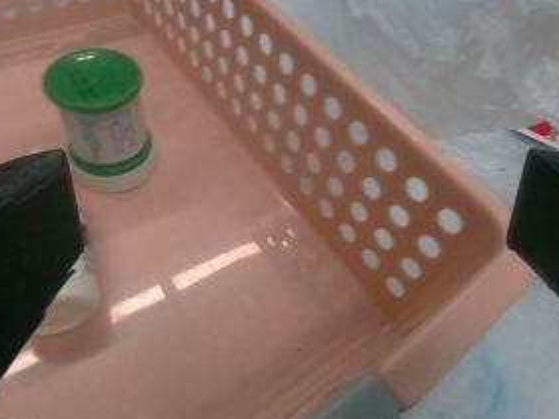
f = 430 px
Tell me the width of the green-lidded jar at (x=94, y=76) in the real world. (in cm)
3 centimeters or so.

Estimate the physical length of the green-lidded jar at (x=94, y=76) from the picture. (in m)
Around 0.06 meters, longest side.

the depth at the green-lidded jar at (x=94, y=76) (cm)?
I'd estimate 18 centimeters.

